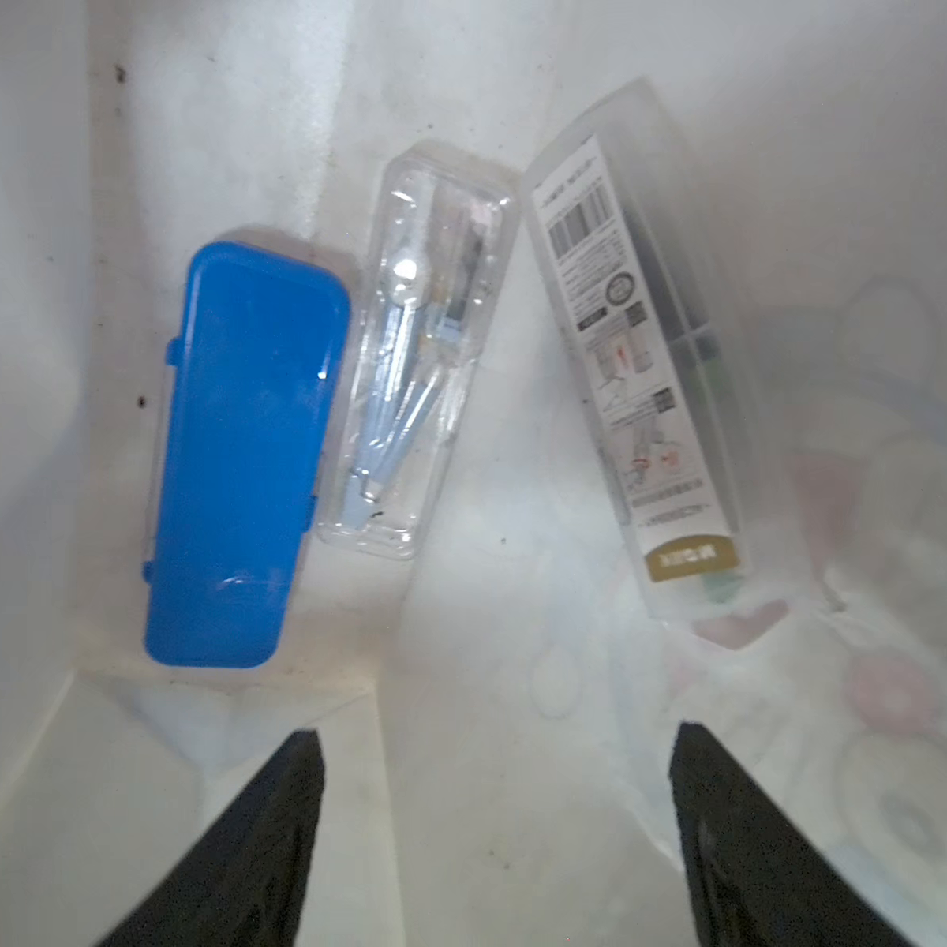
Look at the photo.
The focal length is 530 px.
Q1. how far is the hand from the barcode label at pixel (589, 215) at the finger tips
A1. 13.2 cm in a straight line.

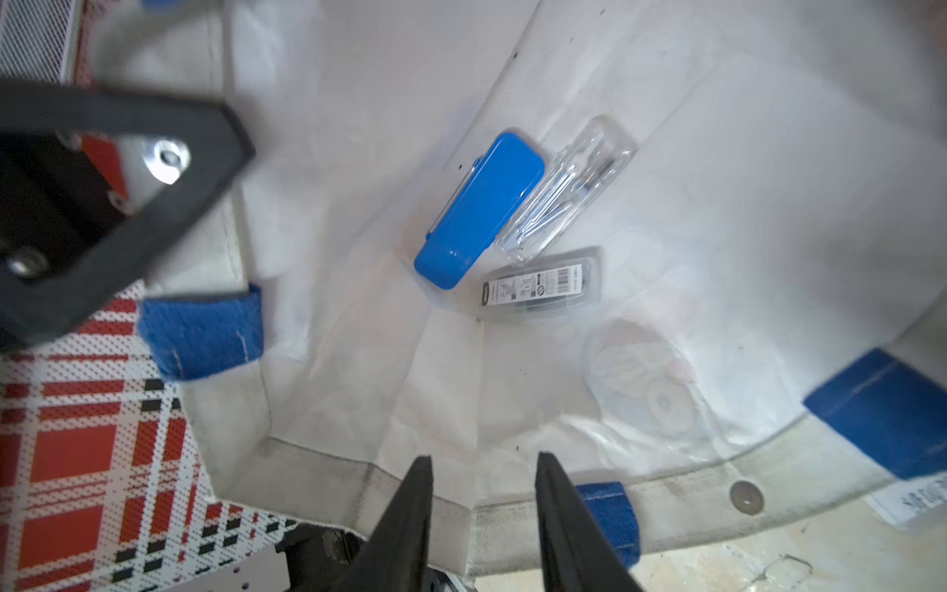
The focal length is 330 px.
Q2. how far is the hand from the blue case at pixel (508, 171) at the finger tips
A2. 22.3 cm in a straight line.

